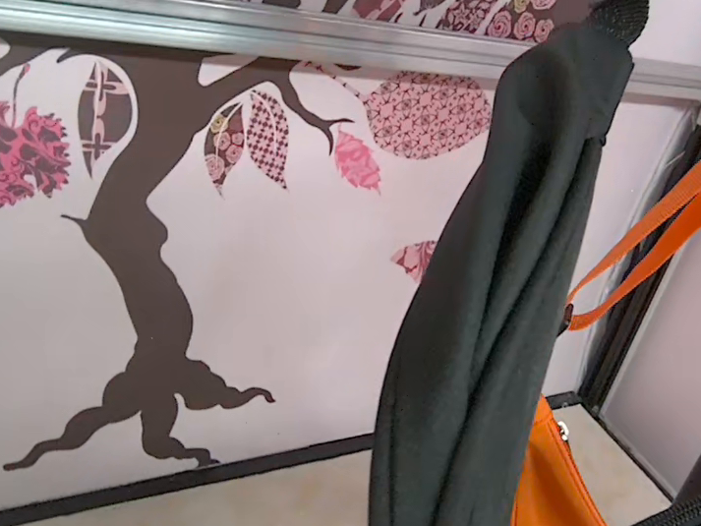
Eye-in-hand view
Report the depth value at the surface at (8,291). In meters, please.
The camera sees the surface at (8,291) at a depth of 0.551 m.
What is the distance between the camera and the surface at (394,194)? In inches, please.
Looking through the camera, the surface at (394,194) is about 26.4 in away.
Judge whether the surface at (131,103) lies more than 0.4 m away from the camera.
Yes
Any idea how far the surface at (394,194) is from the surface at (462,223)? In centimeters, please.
The real-world distance between the surface at (394,194) and the surface at (462,223) is approximately 55.9 cm.
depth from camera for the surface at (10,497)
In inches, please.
Measured from the camera, the surface at (10,497) is 24.9 in away.
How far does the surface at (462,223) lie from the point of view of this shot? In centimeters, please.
The distance from the camera to the surface at (462,223) is 11.5 cm.
